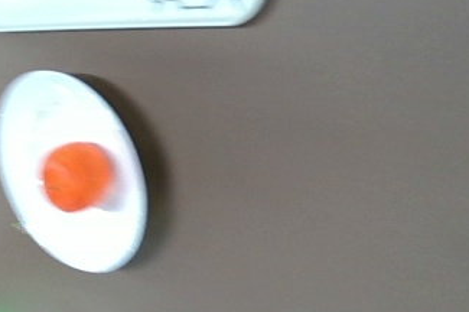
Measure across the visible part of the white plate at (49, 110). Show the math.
Actual size: about 22.5 cm
Edges: (31, 72), (110, 271)
Size in the image = sqrt((110 - 31)^2 + (271 - 72)^2) = 214 px
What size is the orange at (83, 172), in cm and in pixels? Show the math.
Actual size: about 7.3 cm
Edges: (43, 189), (110, 162)
Size in the image = sqrt((110 - 43)^2 + (189 - 162)^2) = 72 px
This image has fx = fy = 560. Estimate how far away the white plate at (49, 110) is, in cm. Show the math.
Distance from the camera = focal length * actual size / size in the image = 560 * 22.5 / 214 = 58.9 cm
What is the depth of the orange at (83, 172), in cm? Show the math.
Distance from the camera = focal length * actual size / size in the image = 560 * 7.3 / 72 = 56.8 cm
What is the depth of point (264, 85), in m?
0.452
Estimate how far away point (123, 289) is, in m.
0.645
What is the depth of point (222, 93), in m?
0.480
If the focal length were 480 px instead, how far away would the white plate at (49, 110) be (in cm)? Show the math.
Distance from the camera = focal length * actual size / size in the image = 480 * 22.5 / 214 = 50.5 cm
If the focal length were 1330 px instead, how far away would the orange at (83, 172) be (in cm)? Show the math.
Distance from the camera = focal length * actual size / size in the image = 1330 * 7.3 / 72 = 134.8 cm
